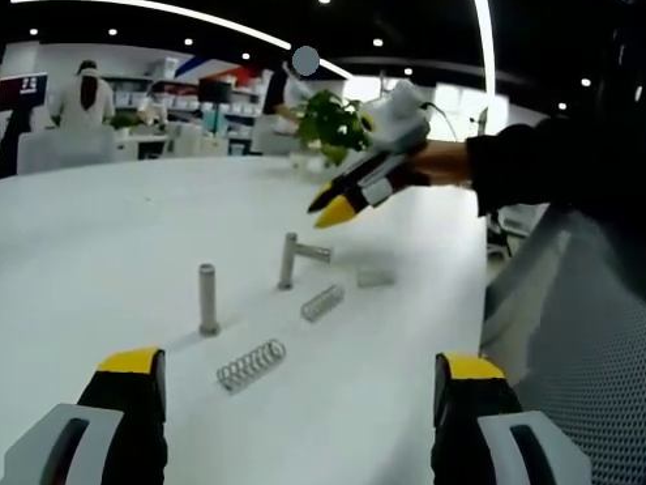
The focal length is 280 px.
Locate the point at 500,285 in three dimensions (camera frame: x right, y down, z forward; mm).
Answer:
(260, 67, 341)

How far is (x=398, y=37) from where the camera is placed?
3260 millimetres

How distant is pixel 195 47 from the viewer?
3.617m

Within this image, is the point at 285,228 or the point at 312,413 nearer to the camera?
the point at 312,413

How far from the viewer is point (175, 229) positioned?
373 millimetres

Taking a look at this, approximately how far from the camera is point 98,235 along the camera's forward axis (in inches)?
11.68

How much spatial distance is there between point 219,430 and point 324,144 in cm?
89.1

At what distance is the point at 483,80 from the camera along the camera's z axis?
3546 millimetres

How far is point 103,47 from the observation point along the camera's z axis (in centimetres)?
253.1

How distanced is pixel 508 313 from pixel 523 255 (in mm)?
97

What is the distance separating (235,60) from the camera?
13.849 feet

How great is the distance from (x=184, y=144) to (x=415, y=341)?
9.639 feet

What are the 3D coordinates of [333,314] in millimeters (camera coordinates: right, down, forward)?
(10, 69, 258)

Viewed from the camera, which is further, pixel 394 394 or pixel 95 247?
pixel 95 247

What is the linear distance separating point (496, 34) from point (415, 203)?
3.457 metres

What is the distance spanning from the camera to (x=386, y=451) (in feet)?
0.420

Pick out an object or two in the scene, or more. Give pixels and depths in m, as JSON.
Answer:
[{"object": "potted plant", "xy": [330, 124], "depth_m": 0.870}]

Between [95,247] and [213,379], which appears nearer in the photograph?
[213,379]
